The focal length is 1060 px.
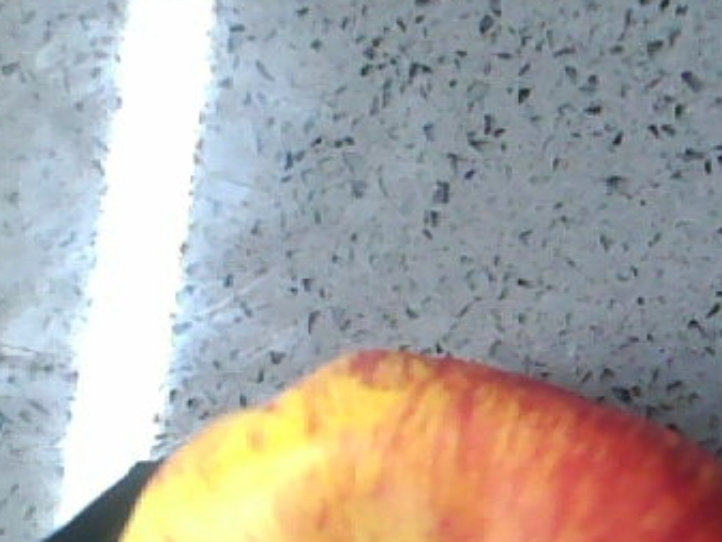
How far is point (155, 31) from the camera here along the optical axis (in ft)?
0.560

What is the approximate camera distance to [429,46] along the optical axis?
0.159 meters

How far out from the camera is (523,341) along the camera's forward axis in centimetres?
15.0

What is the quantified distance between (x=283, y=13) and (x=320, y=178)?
0.088 ft

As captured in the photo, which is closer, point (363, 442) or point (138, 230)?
point (363, 442)

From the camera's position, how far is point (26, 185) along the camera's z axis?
0.174 m

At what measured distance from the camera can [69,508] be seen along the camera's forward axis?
0.166 m

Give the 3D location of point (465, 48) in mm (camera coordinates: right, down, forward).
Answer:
(16, -33, 157)

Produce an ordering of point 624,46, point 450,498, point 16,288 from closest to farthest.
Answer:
point 450,498
point 624,46
point 16,288

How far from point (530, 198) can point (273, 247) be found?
0.040 m

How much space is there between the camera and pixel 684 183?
0.481ft

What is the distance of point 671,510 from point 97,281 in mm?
110

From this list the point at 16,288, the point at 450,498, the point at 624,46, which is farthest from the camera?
the point at 16,288

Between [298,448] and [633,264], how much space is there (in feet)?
0.249

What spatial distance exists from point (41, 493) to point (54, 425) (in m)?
0.011

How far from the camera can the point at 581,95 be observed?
15.2 centimetres

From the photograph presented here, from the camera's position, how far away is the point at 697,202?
0.146 meters

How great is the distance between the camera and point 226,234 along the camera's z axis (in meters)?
0.164

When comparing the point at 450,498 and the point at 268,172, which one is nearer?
the point at 450,498

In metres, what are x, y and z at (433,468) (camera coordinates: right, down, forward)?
(0.006, 0.016, 0.086)

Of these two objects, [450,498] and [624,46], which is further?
[624,46]

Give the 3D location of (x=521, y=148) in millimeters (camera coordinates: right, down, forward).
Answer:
(24, -18, 153)
